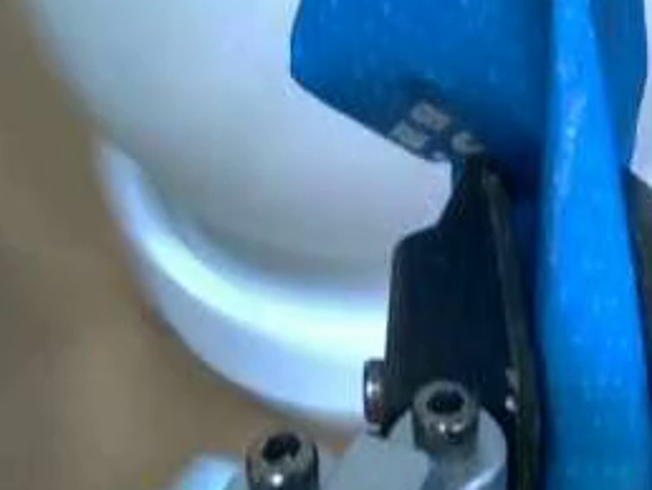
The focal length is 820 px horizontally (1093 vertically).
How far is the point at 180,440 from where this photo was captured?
1.754ft

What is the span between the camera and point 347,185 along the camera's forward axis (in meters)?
0.361

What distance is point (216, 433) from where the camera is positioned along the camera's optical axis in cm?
53.2

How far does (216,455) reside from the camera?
0.523 metres

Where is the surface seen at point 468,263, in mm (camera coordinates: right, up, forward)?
(21, -2, 117)

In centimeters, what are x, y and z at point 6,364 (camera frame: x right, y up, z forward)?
(-21.4, -6.1, 60.3)

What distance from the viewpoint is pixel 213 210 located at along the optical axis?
1.344ft

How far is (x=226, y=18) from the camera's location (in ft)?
1.057

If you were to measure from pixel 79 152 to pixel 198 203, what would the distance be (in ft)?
1.130

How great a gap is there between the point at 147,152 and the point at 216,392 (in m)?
0.185

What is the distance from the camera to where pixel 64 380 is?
584 millimetres

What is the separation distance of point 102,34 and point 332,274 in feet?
0.446

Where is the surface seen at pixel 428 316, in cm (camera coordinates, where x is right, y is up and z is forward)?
(1.4, -0.7, 11.0)

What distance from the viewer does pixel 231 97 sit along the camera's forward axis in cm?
34.5

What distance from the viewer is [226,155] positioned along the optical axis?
369mm

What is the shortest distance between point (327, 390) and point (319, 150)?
0.121m

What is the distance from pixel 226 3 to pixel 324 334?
15.1 centimetres
